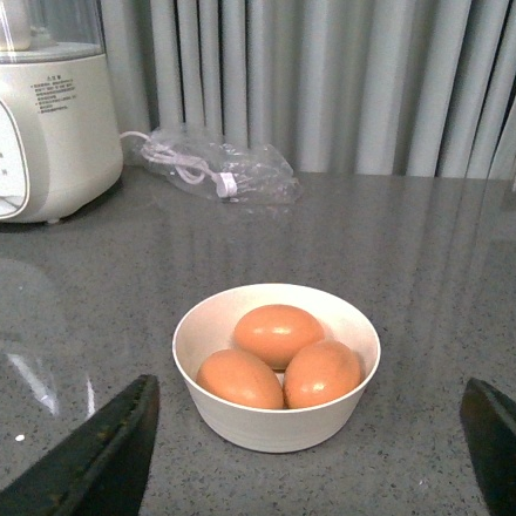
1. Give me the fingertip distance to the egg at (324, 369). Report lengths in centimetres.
15.1 centimetres, roughly.
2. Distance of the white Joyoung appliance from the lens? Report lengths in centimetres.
Estimated at 43.1 centimetres.
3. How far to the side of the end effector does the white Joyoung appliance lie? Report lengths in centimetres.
Maybe 25.2 centimetres to the left.
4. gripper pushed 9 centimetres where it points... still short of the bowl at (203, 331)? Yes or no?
yes
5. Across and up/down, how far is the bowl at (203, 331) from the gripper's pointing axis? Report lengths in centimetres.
The gripper should go 4.8 centimetres to the left and 10.1 centimetres down.
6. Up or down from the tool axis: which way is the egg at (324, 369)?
In the tool frame, pointing straight at the egg at (324, 369) requires the gripper to move down.
